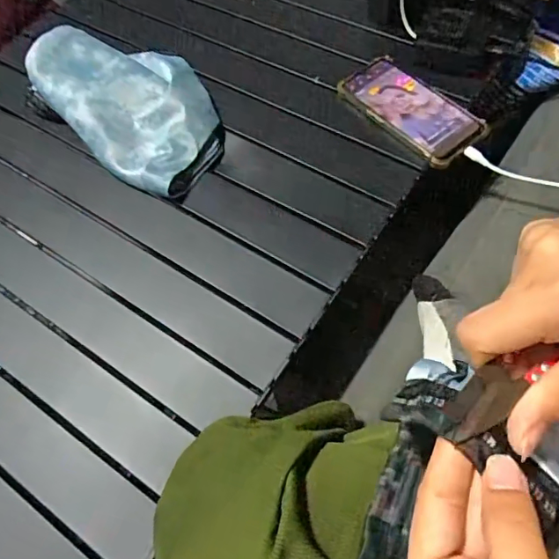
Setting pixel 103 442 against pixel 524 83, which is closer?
pixel 103 442

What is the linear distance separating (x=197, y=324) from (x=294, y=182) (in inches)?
7.39

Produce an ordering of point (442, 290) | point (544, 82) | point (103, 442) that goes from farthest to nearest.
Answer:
point (544, 82) → point (442, 290) → point (103, 442)

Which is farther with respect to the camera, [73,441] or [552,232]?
[73,441]

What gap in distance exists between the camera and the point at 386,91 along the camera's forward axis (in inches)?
22.53

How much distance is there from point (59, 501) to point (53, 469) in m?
0.026

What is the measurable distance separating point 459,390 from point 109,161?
0.470m

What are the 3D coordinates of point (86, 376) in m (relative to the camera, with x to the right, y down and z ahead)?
(-0.173, 0.087, 0.441)

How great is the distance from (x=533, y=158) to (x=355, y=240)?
10.87 inches

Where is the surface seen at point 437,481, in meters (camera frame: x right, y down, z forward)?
(0.060, 0.077, 0.187)

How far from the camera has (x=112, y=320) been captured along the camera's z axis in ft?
1.534

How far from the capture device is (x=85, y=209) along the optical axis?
53.8 cm

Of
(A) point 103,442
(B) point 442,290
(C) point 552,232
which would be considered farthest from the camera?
(B) point 442,290

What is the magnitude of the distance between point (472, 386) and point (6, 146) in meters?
0.606

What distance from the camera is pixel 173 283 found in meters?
0.487

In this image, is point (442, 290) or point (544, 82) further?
point (544, 82)

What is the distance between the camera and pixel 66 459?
1.350ft

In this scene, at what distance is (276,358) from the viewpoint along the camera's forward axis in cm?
44.6

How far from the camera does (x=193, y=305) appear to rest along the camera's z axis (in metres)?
0.477

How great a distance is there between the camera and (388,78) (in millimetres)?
579

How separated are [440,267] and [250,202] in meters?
0.220

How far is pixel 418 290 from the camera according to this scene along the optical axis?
1.533 ft

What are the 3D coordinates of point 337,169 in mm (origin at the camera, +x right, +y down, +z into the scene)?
(64, -121, 540)
